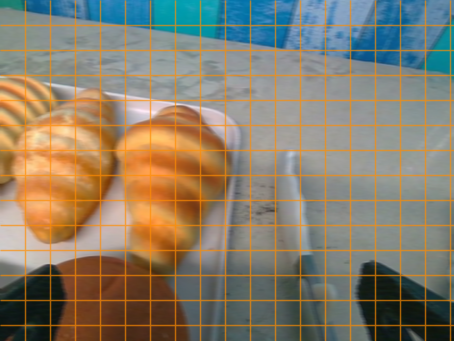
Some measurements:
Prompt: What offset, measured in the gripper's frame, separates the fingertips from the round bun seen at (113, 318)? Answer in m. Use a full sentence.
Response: Along the gripper's own axes, the round bun seen at (113, 318) is offset from the fingertips by 0.040 m to the left, 0.036 m down and 0.013 m forward.

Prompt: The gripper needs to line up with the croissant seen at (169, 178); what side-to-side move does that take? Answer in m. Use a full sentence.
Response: The TCP must translate sideways to align with the croissant seen at (169, 178), by 0.025 m to the left.

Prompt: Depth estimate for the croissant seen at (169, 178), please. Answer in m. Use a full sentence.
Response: The croissant seen at (169, 178) sits 0.187 m from the camera.

